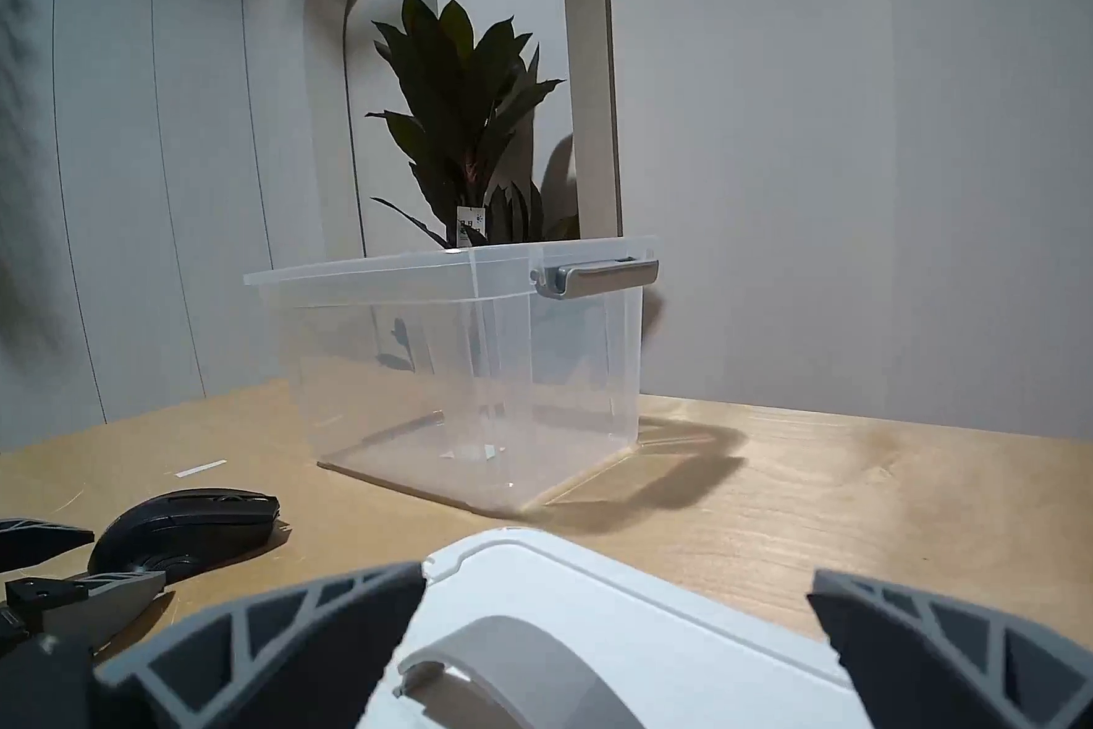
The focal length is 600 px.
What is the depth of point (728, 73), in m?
1.498
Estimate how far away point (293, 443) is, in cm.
55.9
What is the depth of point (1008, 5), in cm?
98.7
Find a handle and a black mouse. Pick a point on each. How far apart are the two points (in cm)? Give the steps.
Handle: at (605, 274), depth ≈ 36.1 cm
Black mouse: at (193, 530), depth ≈ 32.1 cm
Offset in the image plane ≈ 28.0 cm
Depth offset = 36.1 − 32.1 = 4.0 cm
Total distance = √(offset in the image plane² + depth offset²) = √(28.0² + 4.0²) = 28.3 cm
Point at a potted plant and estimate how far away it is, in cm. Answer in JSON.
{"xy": [468, 87], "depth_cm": 139.6}
